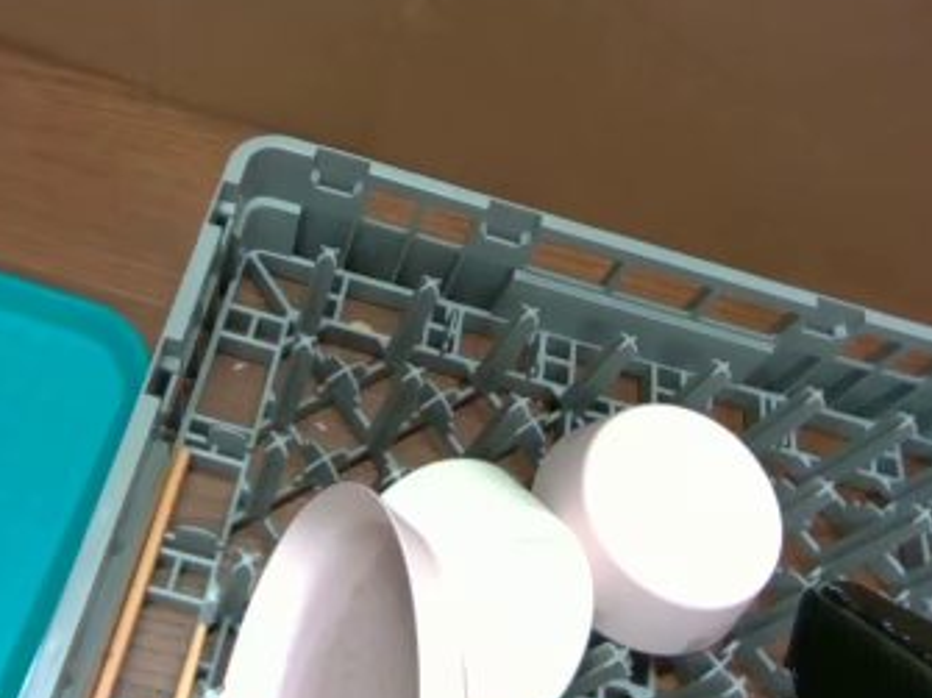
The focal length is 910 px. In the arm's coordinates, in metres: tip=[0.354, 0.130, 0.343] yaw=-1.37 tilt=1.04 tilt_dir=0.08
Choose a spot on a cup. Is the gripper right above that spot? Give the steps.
Cup: pixel (649, 482)
Where the gripper would land: below the image
Offset right in the image ≈ 0.183 m
Offset up in the image ≈ 0.136 m
Image right, in the arm's axes = (cos(yaw), sin(yaw)) = (cos(-1.37), sin(-1.37)) = (0.199, -0.980)
Image up, in the arm's axes = (-sin(yaw), cos(yaw)) = (0.980, 0.199)
Move = offset right · image right + offset up · image up = 0.183 · (0.199, -0.980) + 0.136 · (0.980, 0.199) = (0.170, -0.152) m
Target = tip + move = (0.354, 0.130) + (0.170, -0.152) = (0.524, -0.022) m
Distance to move = √(0.170² + (-0.152)²) = 0.228 m
Lined up (within 0.02 m)? 0.228 ≥ 0.02, so no
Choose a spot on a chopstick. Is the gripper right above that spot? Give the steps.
Chopstick: pixel (182, 465)
Where the gripper would land: below the image
Offset right in the image ≈ -0.025 m
Offset up in the image ≈ 0.155 m
Image right, in the arm's axes = (cos(yaw), sin(yaw)) = (cos(-1.37), sin(-1.37)) = (0.199, -0.980)
Image up, in the arm's axes = (-sin(yaw), cos(yaw)) = (0.980, 0.199)
Move = offset right · image right + offset up · image up = -0.025 · (0.199, -0.980) + 0.155 · (0.980, 0.199) = (0.147, 0.055) m
Target = tip + move = (0.354, 0.130) + (0.147, 0.055) = (0.501, 0.185) m
Distance to move = √(0.147² + 0.055²) = 0.157 m
Lined up (within 0.02 m)? 0.157 ≥ 0.02, so no
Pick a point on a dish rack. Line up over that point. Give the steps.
Dish rack: pixel (415, 326)
Where the gripper would land: below the image
Offset right in the image ≈ 0.089 m
Offset up in the image ≈ 0.235 m
Image right, in the arm's axes = (cos(yaw), sin(yaw)) = (cos(-1.37), sin(-1.37)) = (0.199, -0.980)
Image up, in the arm's axes = (-sin(yaw), cos(yaw)) = (0.980, 0.199)
Move = offset right · image right + offset up · image up = 0.089 · (0.199, -0.980) + 0.235 · (0.980, 0.199) = (0.248, -0.040) m
Target = tip + move = (0.354, 0.130) + (0.248, -0.040) = (0.602, 0.090) m
Distance to move = √(0.248² + (-0.040)²) = 0.251 m
Already lined up (within 0.02 m)? 0.251 ≥ 0.02, so no
